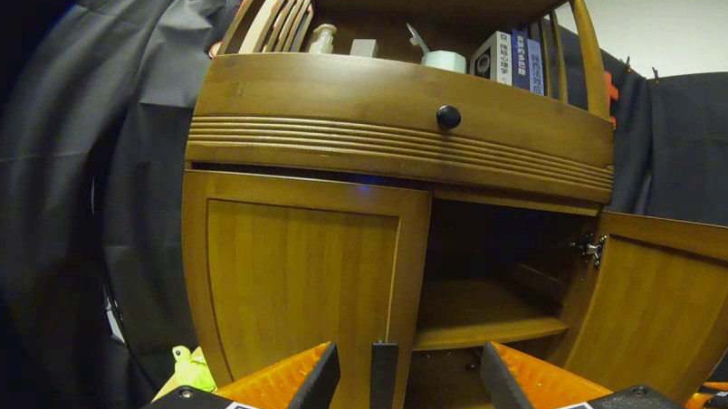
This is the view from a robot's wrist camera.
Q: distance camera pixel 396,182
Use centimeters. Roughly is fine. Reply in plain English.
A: The camera is 31 centimetres from pixel 396,182.
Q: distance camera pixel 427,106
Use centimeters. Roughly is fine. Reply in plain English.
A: The camera is 29 centimetres from pixel 427,106.
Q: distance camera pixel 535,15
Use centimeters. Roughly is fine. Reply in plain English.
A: The camera is 48 centimetres from pixel 535,15.
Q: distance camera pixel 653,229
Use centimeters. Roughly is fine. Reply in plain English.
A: The camera is 20 centimetres from pixel 653,229.
